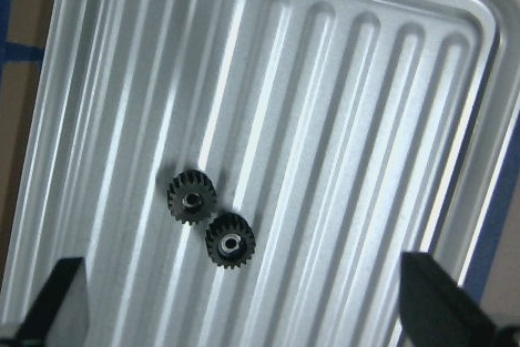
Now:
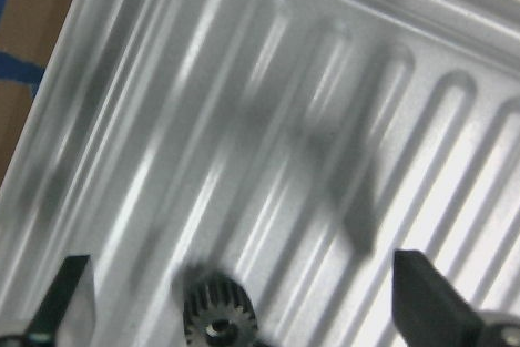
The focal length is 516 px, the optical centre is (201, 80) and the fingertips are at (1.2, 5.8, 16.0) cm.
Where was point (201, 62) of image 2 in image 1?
[147, 26]
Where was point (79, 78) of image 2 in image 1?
[68, 52]
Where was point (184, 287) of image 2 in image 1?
[165, 181]
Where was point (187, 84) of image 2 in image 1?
[142, 42]
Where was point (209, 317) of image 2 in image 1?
[182, 193]
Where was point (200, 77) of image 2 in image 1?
[149, 36]
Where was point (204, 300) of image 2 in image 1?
[177, 183]
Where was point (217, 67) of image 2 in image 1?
[159, 27]
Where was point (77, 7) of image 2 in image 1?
[58, 4]
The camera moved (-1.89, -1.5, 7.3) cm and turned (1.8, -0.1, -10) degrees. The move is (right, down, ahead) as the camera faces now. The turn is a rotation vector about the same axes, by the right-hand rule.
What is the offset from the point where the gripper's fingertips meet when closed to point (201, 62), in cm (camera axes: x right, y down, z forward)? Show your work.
In image 1: (147, 26)
Lens distortion: small
With the camera's turn undone = (147, 26) rotated by (-1.8, 0.1, 10) degrees = (157, 34)
Shift in x = 157 − 201 = -44 px
Pixels from centre = 157 − 201 = -44 px
Depth = (focal length × move right − pixels from centre × move ahead) ÷ shift = (516 × (-1.89) − (-44) × 7.3) ÷ (-44) = (-975.24 − (-321.2)) ÷ (-44) = -654.04 ÷ (-44) = 14.9 cm
Right of the camera = (x − centre x) × depth ÷ focal length = (201 − 201) × 14.9 ÷ 516 = 0.0 cm
Down from the camera = (y − centre y) × depth ÷ focal length = (62 − 80) × 14.9 ÷ 516 = -0.5 cm
Offset = (right, down, depth) − fingertips = (0.0, -0.5, 14.9) − (1.2, 5.8, 16.0) = (-1.2, -6.3, -1.1) cm
Between the fingers? no
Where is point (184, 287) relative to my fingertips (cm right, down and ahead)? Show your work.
In image 1: (165, 181)
Lens distortion: small
With the camera's turn undone = (165, 181) rotated by (-1.8, 0.1, 10) degrees = (147, 190)
Shift in y = 190 − 287 = -97 px
Pixels from centre = 190 − 80 = 110 px
Depth = (focal length × move down − pixels from centre × move ahead) ÷ shift = (516 × (-1.5) − 110 × 7.3) ÷ (-97) = (-774 − 803) ÷ (-97) = -1577 ÷ (-97) = 16.3 cm
Right of the camera = (x − centre x) × depth ÷ focal length = (184 − 201) × 16.3 ÷ 516 = -0.5 cm
Down from the camera = (y − centre y) × depth ÷ focal length = (287 − 80) × 16.3 ÷ 516 = 6.5 cm
Offset = (right, down, depth) − fingertips = (-0.5, 6.5, 16.3) − (1.2, 5.8, 16.0) = (-1.7, 0.7, 0.3) cm
Between the fingers? yes
